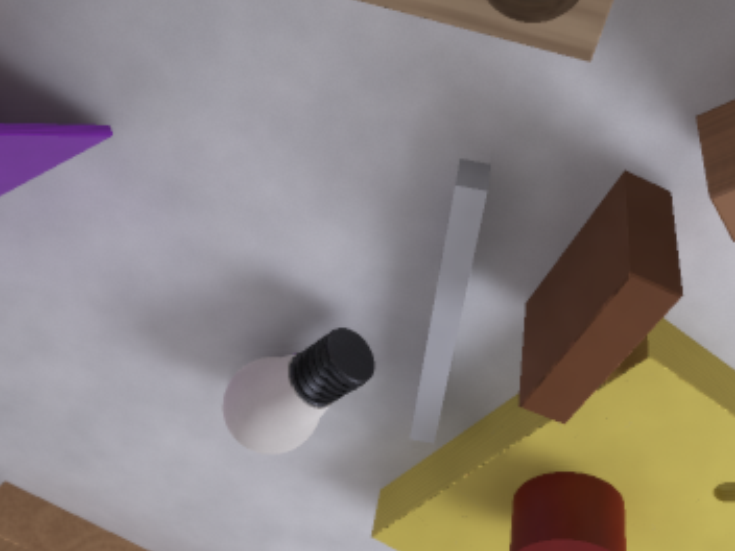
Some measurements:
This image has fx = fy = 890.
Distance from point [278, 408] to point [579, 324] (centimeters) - 14.0 cm
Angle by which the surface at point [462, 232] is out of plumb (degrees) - 90°
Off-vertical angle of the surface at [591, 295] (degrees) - 0°
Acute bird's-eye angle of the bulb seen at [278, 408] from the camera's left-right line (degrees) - 47°
